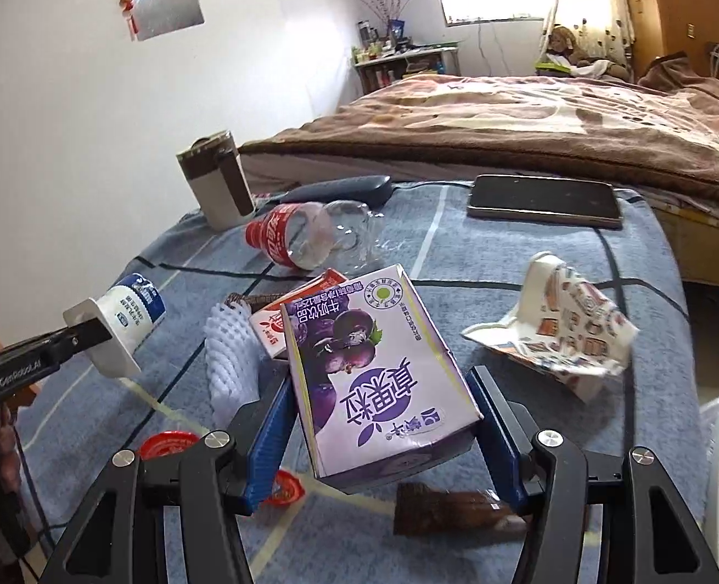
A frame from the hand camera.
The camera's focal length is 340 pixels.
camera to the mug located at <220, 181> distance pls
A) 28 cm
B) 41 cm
B) 41 cm
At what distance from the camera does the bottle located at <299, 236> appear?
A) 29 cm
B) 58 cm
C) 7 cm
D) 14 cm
A) 29 cm
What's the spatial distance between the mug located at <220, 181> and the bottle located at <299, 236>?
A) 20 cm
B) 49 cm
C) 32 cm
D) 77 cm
A) 20 cm
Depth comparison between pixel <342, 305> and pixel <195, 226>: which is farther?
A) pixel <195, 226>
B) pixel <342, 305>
A) pixel <195, 226>
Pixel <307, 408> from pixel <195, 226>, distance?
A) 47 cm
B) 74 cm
A) 47 cm
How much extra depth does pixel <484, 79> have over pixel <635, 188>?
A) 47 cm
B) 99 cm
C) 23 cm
B) 99 cm
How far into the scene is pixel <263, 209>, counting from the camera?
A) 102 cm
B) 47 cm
B) 47 cm
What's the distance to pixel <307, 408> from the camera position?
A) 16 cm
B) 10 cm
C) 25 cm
B) 10 cm
